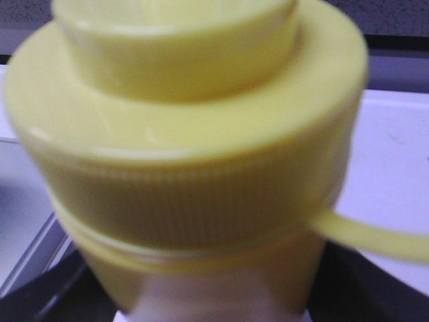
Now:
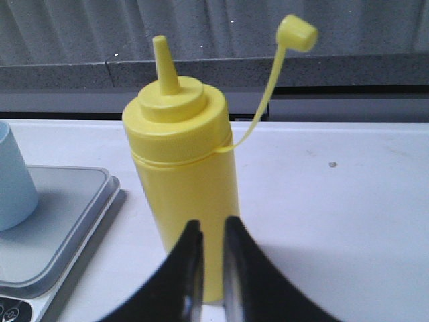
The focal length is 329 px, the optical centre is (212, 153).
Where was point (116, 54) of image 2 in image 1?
out of view
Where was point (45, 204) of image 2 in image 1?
out of view
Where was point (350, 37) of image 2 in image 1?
out of view
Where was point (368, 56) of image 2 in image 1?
out of view
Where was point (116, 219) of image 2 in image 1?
hidden
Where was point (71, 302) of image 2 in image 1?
out of view
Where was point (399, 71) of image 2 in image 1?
out of view
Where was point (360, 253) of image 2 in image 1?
out of view
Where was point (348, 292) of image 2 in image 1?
out of view
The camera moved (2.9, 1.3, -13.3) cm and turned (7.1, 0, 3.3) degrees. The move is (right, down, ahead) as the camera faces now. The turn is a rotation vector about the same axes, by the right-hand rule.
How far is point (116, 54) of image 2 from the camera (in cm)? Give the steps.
In image 1: out of view, so can't triangulate
Estimated depth ~ 49.1 cm
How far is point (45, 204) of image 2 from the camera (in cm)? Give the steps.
In image 1: out of view, so can't triangulate
Estimated depth ~ 33.3 cm
